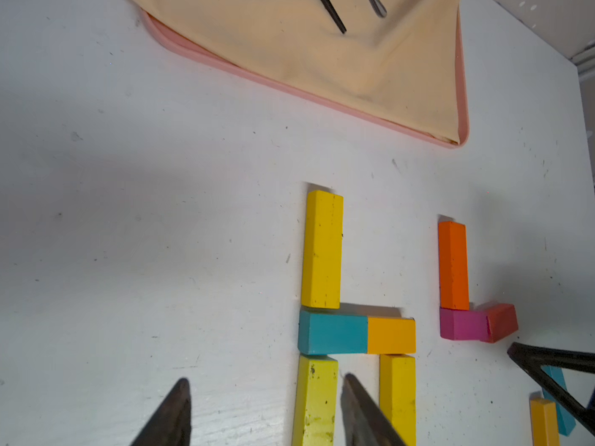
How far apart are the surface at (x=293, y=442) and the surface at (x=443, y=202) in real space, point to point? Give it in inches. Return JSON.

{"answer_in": 11.3}

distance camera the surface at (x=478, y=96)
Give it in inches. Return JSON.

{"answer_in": 17.2}

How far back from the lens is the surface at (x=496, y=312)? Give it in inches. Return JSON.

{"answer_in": 14.0}

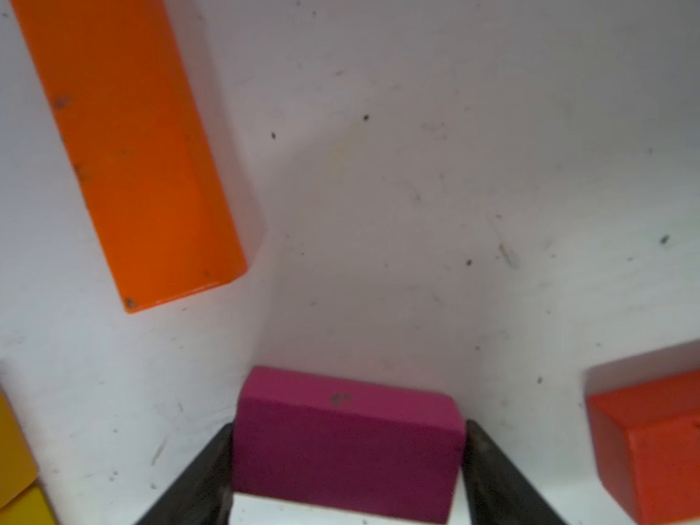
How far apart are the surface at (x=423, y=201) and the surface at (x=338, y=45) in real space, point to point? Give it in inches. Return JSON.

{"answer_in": 1.7}

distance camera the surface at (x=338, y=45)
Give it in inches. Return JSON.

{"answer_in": 3.1}

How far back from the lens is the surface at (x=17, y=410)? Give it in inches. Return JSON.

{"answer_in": 3.8}

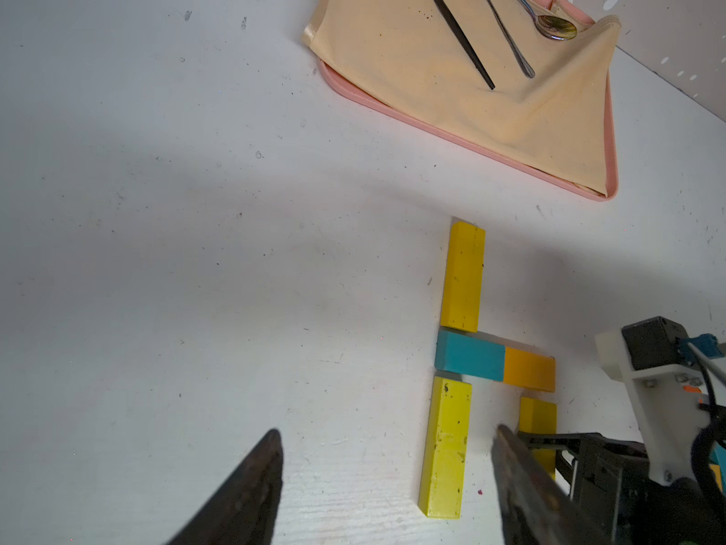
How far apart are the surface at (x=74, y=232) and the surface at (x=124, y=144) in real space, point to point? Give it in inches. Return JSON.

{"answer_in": 2.4}

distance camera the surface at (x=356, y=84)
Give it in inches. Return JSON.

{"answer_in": 10.2}

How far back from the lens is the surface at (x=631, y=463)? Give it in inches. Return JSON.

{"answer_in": 6.7}

